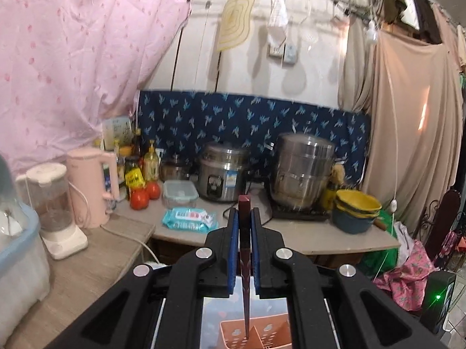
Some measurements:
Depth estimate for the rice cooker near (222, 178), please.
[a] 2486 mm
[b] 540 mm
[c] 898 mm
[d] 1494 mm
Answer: c
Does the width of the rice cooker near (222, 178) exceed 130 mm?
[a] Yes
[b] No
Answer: a
